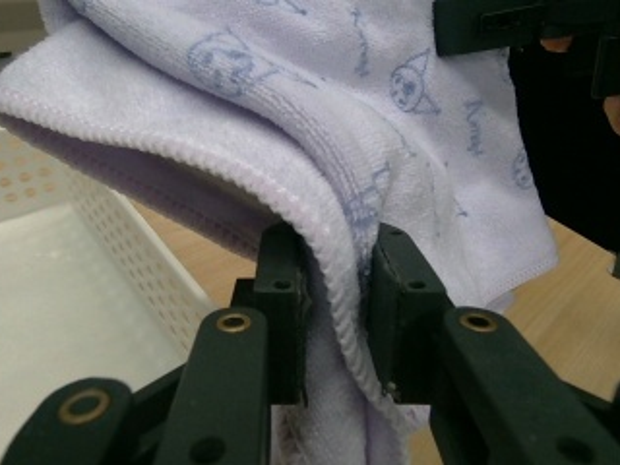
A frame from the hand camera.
need distance the point at (431,371) to the cloth at (334,175)
Tell me briefly.
Estimated: 0.043 metres.
is the cloth at (334,175) closer than 0.2 metres to the camera
True or false?
True
Distance of the point at (22,183) from the lens? Tell me briefly.
About 0.339 metres from the camera.
How much distance separates the camera from the point at (254,359)? Tell me briefly.
Maybe 0.060 metres.
